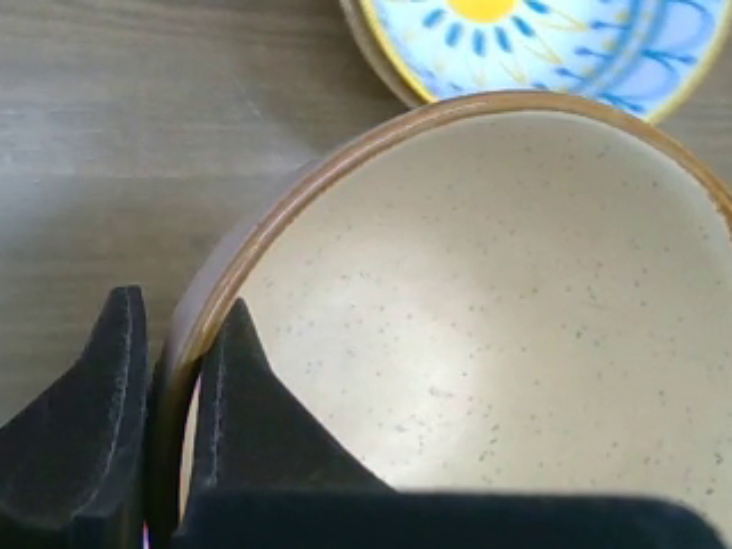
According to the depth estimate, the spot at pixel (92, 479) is 7.6 cm from the camera.
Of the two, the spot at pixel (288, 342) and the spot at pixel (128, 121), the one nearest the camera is the spot at pixel (288, 342).
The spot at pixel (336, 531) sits 3.4 cm from the camera.
